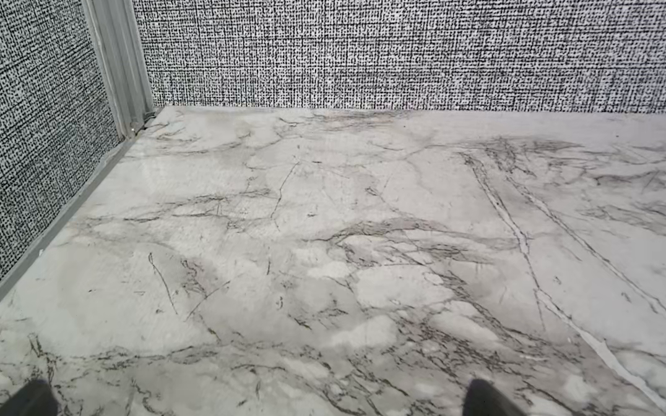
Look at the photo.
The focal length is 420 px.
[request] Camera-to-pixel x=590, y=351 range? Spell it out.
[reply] ten inches
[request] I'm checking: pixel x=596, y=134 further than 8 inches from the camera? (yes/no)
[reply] yes
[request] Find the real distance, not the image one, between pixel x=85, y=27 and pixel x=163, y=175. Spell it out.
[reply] eight inches
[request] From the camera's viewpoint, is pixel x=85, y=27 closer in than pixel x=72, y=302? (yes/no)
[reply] no
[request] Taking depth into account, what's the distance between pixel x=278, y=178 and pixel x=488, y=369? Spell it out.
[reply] eight inches
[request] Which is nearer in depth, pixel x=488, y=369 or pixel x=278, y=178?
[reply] pixel x=488, y=369
